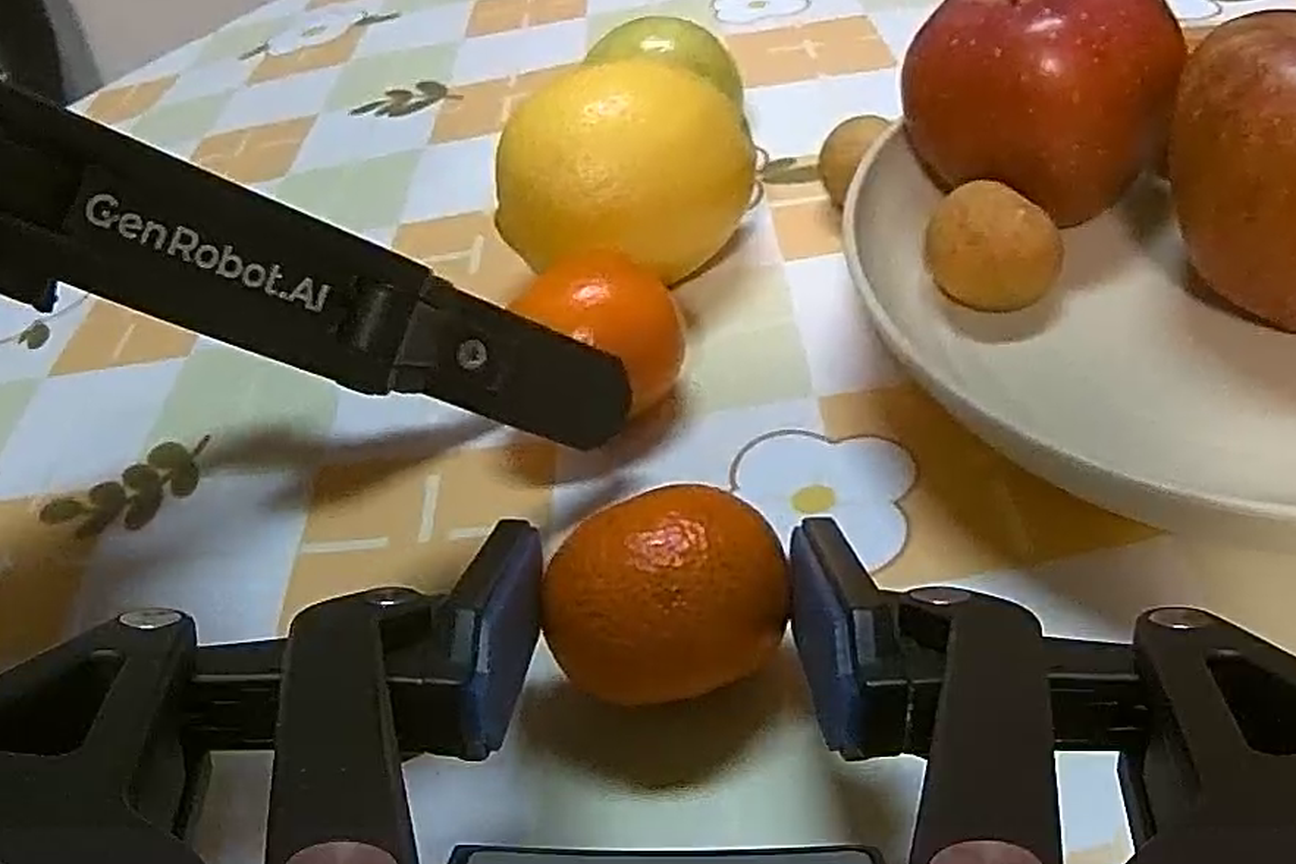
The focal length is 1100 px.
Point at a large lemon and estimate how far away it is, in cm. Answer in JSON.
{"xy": [623, 157], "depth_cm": 23.9}
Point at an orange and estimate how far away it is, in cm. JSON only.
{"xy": [662, 600], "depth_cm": 13.0}
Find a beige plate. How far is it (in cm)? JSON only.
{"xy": [1127, 389], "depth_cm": 20.0}
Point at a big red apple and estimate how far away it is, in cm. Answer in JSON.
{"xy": [1038, 77], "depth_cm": 21.5}
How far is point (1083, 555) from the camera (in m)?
0.173
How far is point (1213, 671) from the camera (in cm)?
8.0
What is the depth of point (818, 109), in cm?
33.9
